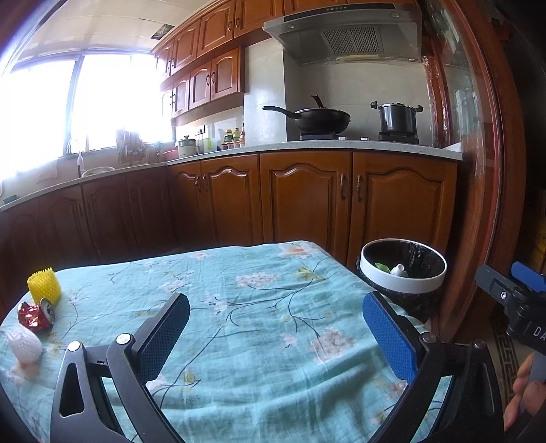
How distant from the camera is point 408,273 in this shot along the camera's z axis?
447 millimetres

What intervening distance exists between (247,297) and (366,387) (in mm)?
224

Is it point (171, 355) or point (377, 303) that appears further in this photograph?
point (171, 355)

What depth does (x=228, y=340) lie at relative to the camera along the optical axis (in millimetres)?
236

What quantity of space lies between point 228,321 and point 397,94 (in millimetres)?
1450

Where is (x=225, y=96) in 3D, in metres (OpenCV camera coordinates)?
(-0.365, -0.984, 1.247)

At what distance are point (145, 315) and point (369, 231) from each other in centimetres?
81.8

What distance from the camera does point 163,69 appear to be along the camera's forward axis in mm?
1318

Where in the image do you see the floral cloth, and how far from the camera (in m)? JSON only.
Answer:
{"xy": [259, 306], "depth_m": 0.306}

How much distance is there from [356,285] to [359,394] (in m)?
0.20

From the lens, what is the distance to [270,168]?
3.109 feet

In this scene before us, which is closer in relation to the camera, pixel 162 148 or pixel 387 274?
pixel 387 274

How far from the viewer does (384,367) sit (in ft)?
0.58

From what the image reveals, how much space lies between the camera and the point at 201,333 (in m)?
0.24

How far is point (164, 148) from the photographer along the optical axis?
1.59 m

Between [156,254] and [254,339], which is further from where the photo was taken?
[156,254]

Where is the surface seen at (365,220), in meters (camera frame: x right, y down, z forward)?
(0.362, -0.056, 0.813)

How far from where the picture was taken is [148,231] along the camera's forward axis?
1.30 meters
